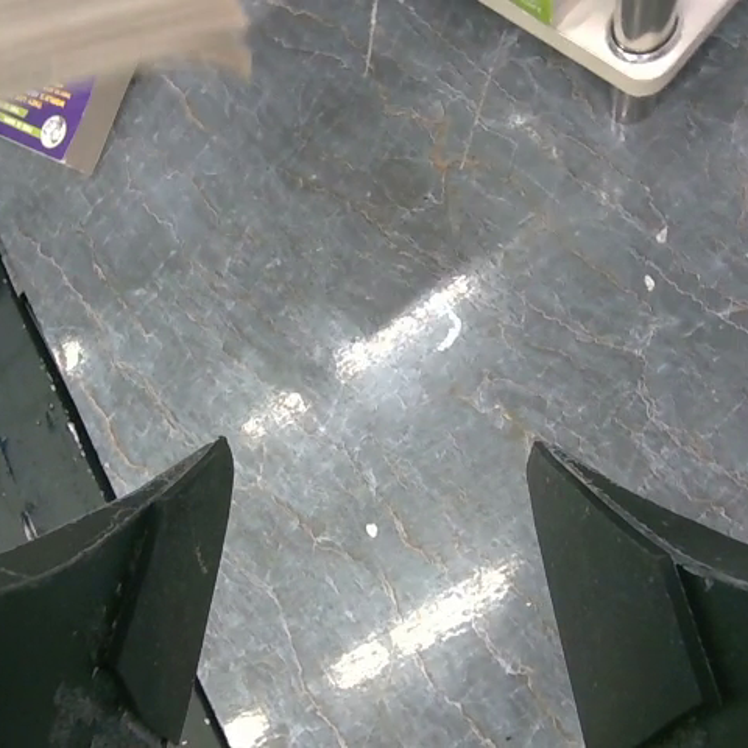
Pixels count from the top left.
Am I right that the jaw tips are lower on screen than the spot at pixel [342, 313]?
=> Yes.
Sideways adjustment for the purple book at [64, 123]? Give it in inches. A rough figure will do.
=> 9 inches left, roughly.
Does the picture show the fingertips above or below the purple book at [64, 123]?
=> In the picture, the fingertips are below the purple book at [64, 123].
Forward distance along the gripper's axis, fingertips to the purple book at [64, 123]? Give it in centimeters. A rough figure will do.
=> Estimated 32 centimeters.
